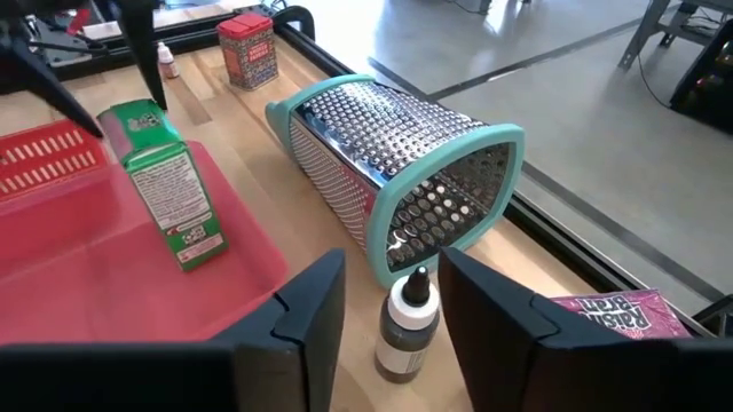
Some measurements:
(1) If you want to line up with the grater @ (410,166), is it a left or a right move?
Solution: Right
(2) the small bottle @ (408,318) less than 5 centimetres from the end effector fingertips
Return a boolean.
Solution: False
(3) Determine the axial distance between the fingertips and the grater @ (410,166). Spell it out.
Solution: Fourteen centimetres
